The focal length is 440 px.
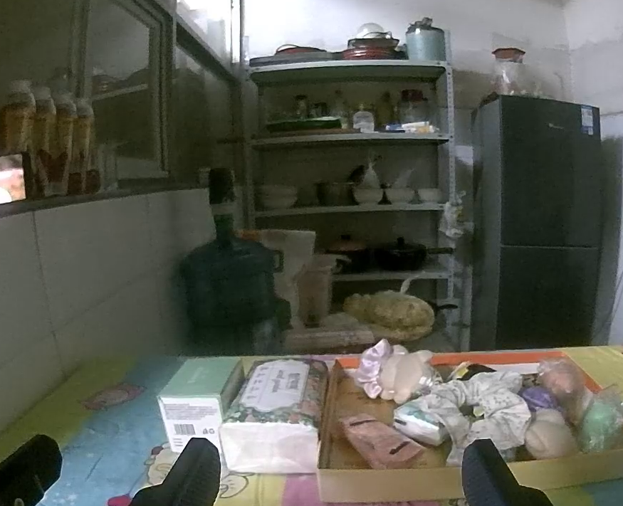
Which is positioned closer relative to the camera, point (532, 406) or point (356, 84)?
point (532, 406)

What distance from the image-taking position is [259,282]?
1173mm

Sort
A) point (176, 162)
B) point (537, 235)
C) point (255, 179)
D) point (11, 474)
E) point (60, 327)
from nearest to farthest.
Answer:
1. point (11, 474)
2. point (60, 327)
3. point (176, 162)
4. point (537, 235)
5. point (255, 179)

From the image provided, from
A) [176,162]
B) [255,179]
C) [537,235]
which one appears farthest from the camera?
[255,179]

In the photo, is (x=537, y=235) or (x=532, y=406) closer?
(x=532, y=406)

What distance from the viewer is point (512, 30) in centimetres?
222.3

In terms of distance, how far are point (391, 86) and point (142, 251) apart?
1832 millimetres

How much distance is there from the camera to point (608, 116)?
190.0 centimetres

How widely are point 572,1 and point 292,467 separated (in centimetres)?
294.8

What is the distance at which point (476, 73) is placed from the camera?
2.280 meters

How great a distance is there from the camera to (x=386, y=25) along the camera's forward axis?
7.483ft

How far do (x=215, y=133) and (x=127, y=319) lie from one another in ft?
4.349

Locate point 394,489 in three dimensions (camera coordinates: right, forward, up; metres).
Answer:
(0.061, 0.289, -0.176)

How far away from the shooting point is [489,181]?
2.019m

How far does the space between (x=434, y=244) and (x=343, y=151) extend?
0.704 metres

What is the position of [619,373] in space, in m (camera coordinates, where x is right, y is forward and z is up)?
(0.410, 0.464, -0.145)

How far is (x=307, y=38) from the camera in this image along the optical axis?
232.1cm

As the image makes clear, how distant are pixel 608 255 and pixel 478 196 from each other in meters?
0.785

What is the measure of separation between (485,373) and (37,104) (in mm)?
700

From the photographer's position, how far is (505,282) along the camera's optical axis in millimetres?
1918

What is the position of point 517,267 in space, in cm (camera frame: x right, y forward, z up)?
(96.3, 190.8, -4.6)

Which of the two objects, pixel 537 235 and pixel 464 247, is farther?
pixel 464 247

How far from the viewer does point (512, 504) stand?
0.079 metres
